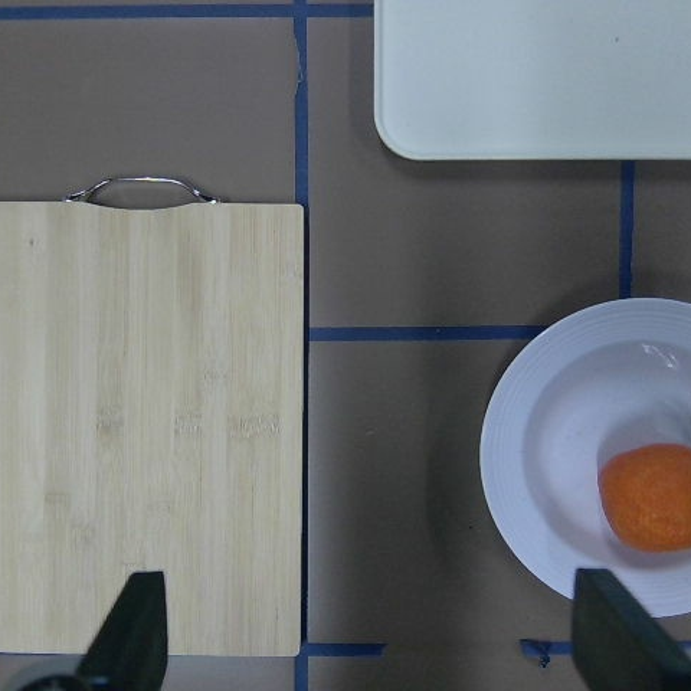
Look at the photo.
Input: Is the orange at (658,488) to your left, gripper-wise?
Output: No.
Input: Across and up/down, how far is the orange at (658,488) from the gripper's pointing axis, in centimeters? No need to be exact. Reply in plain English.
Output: To center the orange at (658,488) on the tool axis, the gripper moves 22 cm right and 7 cm down.
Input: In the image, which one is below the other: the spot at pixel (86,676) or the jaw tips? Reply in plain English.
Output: The spot at pixel (86,676) appears below the jaw tips in the image.
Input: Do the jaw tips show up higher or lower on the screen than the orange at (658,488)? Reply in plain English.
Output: In the shot, the jaw tips appear lower than the orange at (658,488).
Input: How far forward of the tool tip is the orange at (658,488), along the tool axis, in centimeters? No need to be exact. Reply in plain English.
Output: Along where the gripper points, the separation between its tips and the orange at (658,488) is 29 cm.
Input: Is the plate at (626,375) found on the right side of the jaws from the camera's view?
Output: Yes.
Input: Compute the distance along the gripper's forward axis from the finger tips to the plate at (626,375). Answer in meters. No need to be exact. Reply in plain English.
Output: In the gripper's forward direction, the gap from the tips to the plate at (626,375) measures 0.33 m.
